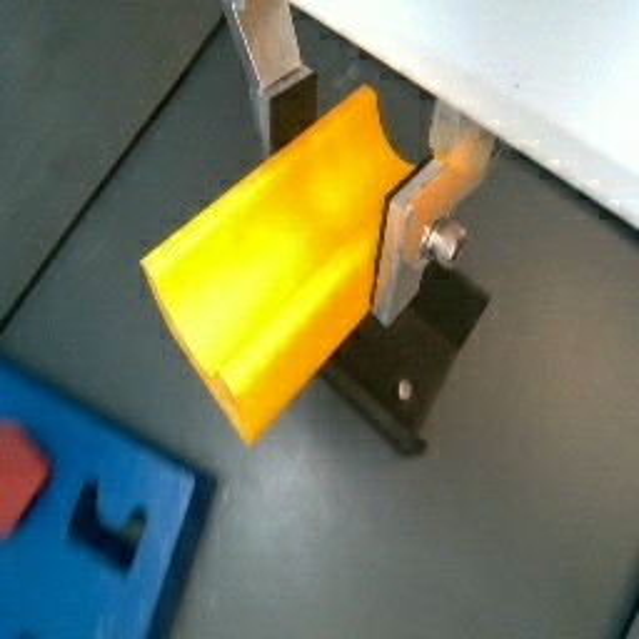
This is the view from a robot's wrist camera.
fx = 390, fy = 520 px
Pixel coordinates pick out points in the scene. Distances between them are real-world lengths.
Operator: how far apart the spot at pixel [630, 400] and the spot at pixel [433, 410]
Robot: 148 mm.
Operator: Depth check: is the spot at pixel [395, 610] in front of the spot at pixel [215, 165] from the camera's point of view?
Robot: Yes.
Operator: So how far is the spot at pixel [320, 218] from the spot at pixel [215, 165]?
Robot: 257 mm.
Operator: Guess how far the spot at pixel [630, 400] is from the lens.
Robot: 295 mm.
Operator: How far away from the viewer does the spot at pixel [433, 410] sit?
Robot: 305 mm.
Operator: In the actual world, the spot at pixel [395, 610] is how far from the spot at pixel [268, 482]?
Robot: 115 mm.
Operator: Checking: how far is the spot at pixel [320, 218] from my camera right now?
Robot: 140 mm.
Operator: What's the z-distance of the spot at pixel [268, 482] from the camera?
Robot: 304 mm.
